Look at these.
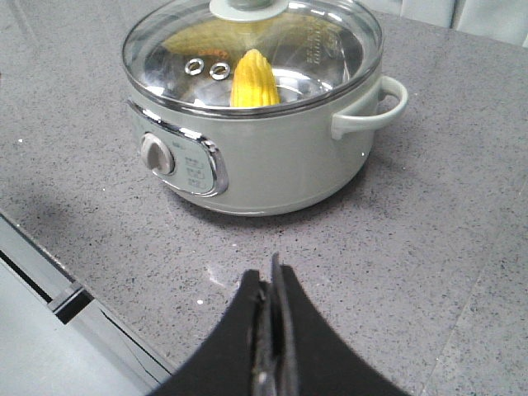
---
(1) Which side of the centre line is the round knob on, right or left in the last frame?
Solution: left
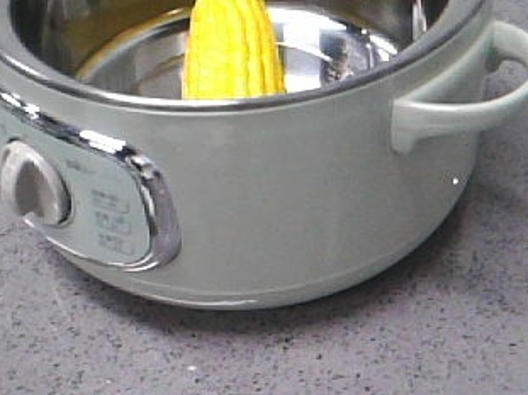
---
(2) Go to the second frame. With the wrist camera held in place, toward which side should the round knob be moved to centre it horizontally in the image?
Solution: right
